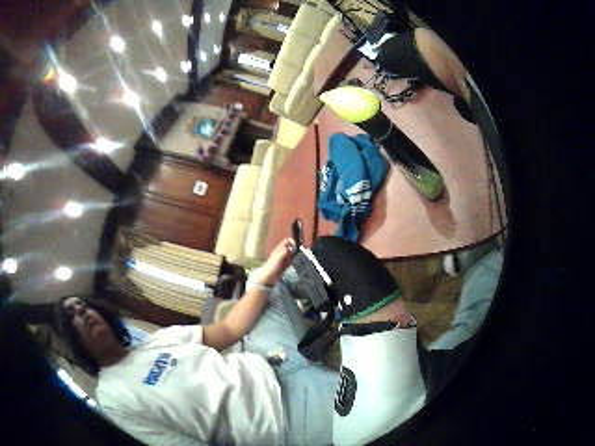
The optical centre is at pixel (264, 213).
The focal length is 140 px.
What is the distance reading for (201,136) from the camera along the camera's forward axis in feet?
12.304

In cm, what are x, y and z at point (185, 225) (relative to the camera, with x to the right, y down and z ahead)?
(-193.6, 30.6, 326.4)

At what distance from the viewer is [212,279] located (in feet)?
10.008

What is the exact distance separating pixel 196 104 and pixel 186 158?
2.297 metres

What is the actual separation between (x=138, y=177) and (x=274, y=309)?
473.3 centimetres

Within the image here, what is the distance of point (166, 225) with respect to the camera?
3150 mm

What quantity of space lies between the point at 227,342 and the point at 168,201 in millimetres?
3812

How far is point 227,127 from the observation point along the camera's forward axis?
12.982 ft

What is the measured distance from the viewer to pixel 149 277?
8.806 ft

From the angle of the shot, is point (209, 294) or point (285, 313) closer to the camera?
point (285, 313)

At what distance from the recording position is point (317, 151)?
0.657 metres

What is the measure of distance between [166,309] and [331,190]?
13.601 ft

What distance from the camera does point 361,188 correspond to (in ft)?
0.955

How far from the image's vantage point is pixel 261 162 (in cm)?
231.5

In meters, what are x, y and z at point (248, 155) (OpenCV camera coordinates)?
(-0.438, -1.645, 3.878)

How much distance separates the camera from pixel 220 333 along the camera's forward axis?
1.246ft

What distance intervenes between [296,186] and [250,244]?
3.338 feet

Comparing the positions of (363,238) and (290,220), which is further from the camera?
(290,220)

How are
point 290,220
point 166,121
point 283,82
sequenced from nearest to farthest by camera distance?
point 290,220 < point 283,82 < point 166,121

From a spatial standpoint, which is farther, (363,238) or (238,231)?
(238,231)

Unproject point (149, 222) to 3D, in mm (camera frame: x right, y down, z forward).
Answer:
(-2910, 223, 3059)

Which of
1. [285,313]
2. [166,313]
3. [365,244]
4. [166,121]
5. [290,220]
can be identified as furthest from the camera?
[166,121]

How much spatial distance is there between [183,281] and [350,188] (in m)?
3.700
